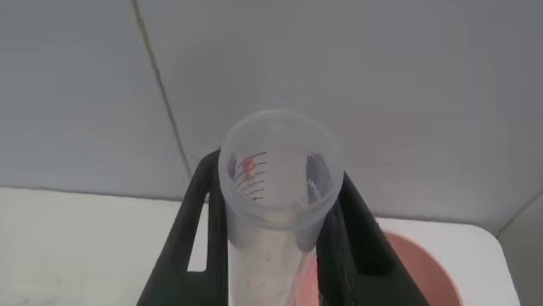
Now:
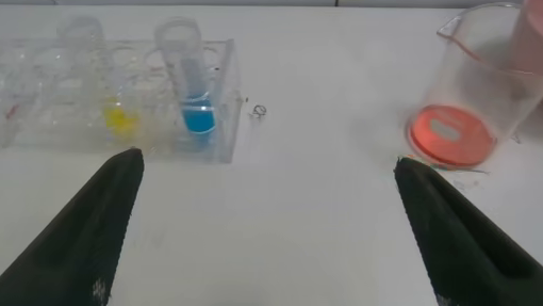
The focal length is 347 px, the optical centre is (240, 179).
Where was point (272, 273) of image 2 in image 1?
out of view
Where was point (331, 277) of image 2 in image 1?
out of view
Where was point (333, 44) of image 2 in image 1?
hidden
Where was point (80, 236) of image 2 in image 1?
on the gripper
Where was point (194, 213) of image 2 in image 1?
out of view
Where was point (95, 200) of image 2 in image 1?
on the gripper
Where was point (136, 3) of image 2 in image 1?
[30, 190]
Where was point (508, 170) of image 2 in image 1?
out of view
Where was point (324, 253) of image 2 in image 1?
out of view
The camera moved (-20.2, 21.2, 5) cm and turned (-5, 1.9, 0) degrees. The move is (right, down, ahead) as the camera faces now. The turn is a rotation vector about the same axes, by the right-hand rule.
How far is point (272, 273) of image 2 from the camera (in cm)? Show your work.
In image 1: out of view, so can't triangulate
Depth ≈ 26.0 cm
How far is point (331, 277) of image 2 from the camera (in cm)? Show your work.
In image 1: out of view, so can't triangulate
Depth ≈ 25.6 cm
